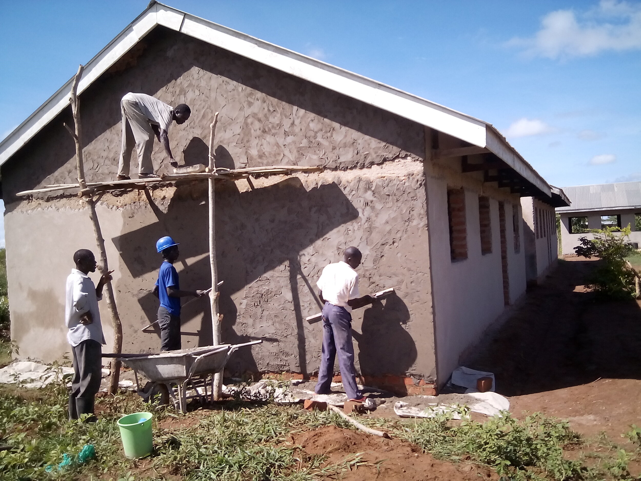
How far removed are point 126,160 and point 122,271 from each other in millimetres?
1553

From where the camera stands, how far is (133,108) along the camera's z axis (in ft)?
20.9

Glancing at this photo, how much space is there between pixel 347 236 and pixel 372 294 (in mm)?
724

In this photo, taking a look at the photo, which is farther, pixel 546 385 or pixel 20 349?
pixel 20 349

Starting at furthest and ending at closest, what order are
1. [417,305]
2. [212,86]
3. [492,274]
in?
[492,274]
[212,86]
[417,305]

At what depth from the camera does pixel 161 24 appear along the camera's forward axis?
6.66 m

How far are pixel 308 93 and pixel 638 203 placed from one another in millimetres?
31929

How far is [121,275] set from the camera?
7.06m

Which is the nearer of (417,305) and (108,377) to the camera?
(417,305)

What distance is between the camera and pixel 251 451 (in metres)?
3.97

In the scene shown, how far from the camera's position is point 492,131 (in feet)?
17.9

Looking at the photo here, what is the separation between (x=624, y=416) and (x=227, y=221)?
486 centimetres

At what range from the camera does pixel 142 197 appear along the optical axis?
6984 mm

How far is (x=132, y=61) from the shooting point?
7098mm

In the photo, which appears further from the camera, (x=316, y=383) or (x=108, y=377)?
(x=108, y=377)

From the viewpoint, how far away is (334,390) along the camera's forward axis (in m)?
5.78

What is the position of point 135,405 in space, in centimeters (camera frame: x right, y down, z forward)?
(-199, 178, 547)

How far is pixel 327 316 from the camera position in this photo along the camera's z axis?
5.50 m

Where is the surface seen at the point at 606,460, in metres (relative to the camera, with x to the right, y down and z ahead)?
(2.24, 1.72, 3.99)

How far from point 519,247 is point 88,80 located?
1065 cm

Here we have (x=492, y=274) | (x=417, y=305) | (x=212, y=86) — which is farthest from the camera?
(x=492, y=274)

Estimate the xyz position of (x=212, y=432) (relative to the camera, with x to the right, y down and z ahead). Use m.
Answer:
(-0.94, 1.69, 4.46)

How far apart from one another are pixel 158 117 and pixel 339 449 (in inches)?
180
